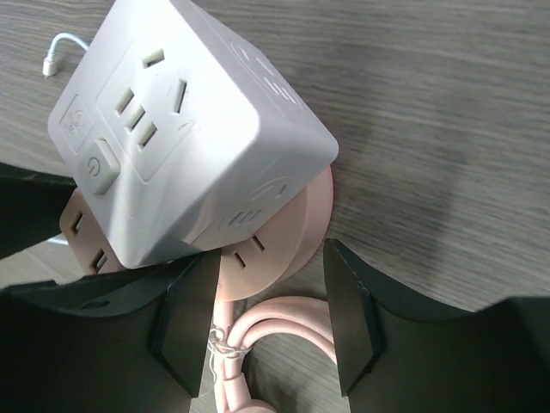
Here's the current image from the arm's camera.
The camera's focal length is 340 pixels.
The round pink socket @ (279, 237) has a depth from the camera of 13.6 cm.
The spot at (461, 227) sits 13.1 cm from the camera.
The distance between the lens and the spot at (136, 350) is 6.3 cm.
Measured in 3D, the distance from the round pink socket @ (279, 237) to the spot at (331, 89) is 7.1 cm.
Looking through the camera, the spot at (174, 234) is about 8.8 cm away.
